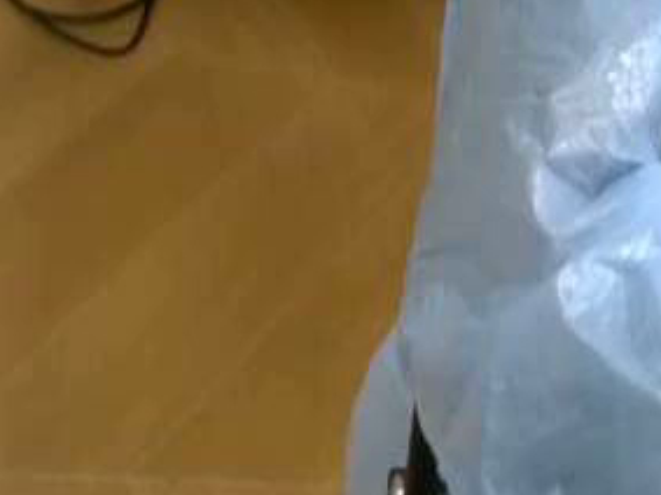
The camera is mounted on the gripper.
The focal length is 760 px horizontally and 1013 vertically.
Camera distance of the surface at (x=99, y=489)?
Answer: 0.812 m.
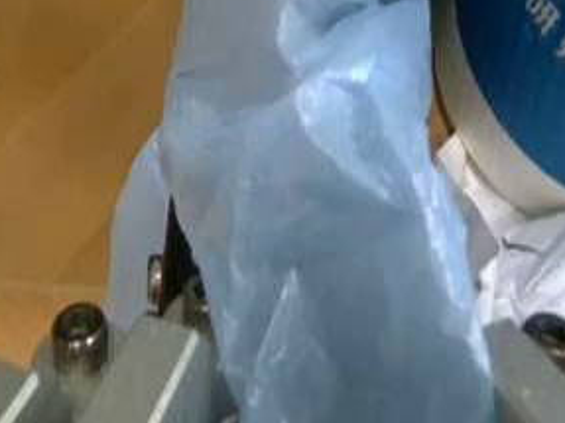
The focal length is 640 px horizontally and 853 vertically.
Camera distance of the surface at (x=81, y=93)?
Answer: 0.868 m.
